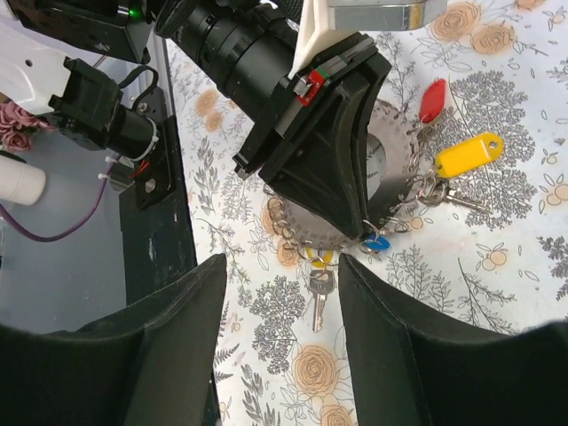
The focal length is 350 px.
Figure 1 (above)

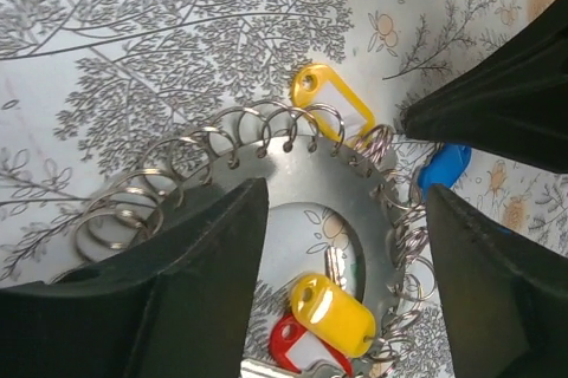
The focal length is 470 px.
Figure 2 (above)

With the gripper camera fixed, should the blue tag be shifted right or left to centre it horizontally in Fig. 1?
left
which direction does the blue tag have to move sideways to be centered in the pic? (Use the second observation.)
left
